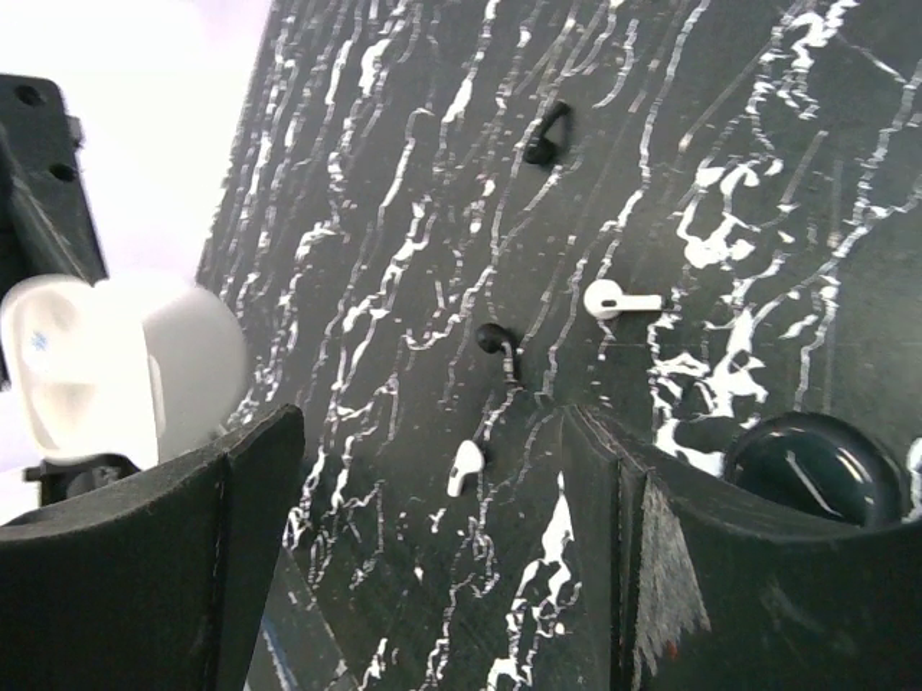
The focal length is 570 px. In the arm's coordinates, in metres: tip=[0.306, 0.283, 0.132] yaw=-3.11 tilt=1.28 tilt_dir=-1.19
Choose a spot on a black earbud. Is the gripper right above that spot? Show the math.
Black earbud: pixel (542, 151)
Where the gripper would land: (654, 437)
Error right in the picture: about -0.040 m
Error up in the picture: about 0.141 m
Picture right, in the arm's axes = (cos(yaw), sin(yaw)) = (cos(-3.11), sin(-3.11)) = (-1.000, -0.032)
Picture up, in the arm's axes = (-sin(yaw), cos(yaw)) = (0.032, -1.000)
Move = error right * picture right + error up * picture up = -0.040 * (-1.000, -0.032) + 0.141 * (0.032, -1.000) = (0.045, -0.140) m
Target = tip + move = (0.306, 0.283) + (0.045, -0.140) = (0.351, 0.143) m
Length of the move = sqrt(0.045^2 + (-0.140)^2) = 0.147 m
Lined up (within 0.02 m)? 0.147 >= 0.02, so no
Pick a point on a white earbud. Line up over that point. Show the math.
White earbud: pixel (607, 301)
Where the gripper would land: (654, 437)
Error right in the picture: about -0.008 m
Error up in the picture: about 0.055 m
Picture right, in the arm's axes = (cos(yaw), sin(yaw)) = (cos(-3.11), sin(-3.11)) = (-1.000, -0.032)
Picture up, in the arm's axes = (-sin(yaw), cos(yaw)) = (0.032, -1.000)
Move = error right * picture right + error up * picture up = -0.008 * (-1.000, -0.032) + 0.055 * (0.032, -1.000) = (0.010, -0.055) m
Target = tip + move = (0.306, 0.283) + (0.010, -0.055) = (0.316, 0.228) m
Length of the move = sqrt(0.010^2 + (-0.055)^2) = 0.056 m
Already lined up (within 0.02 m)? 0.056 >= 0.02, so no
